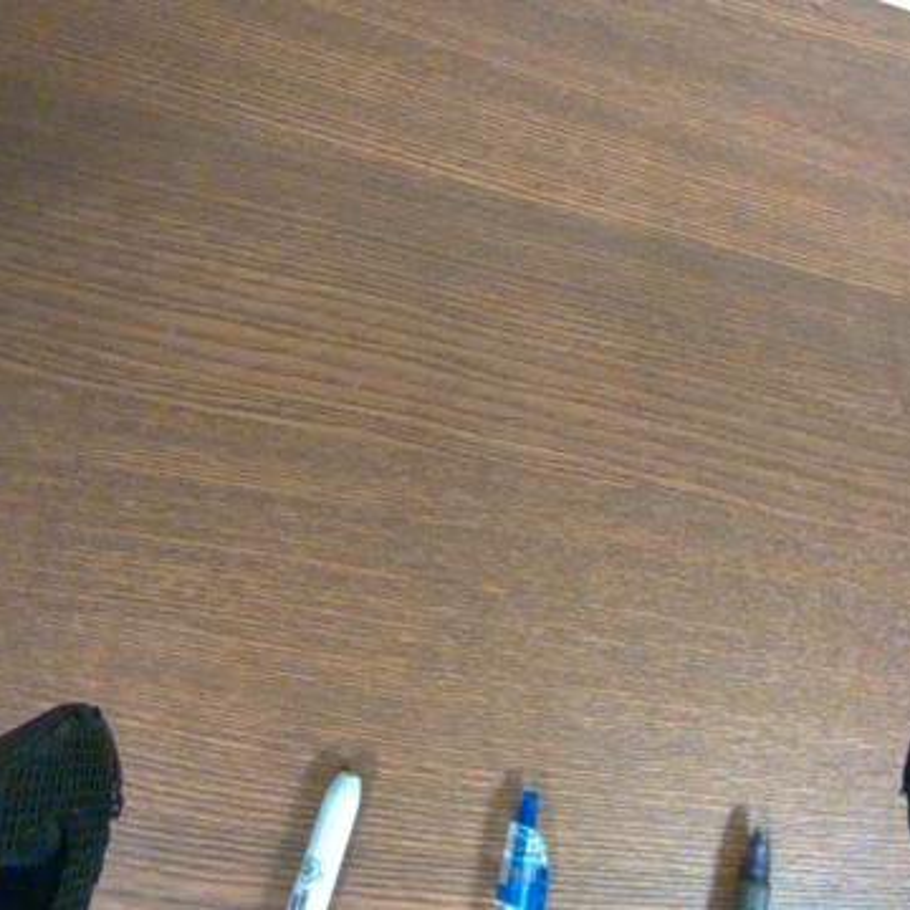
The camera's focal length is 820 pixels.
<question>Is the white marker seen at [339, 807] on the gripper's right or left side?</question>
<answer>left</answer>
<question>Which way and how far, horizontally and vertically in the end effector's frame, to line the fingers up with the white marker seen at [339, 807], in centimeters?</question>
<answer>left 5.6, down 13.2</answer>
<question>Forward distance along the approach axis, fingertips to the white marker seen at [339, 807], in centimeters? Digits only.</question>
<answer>10.5</answer>
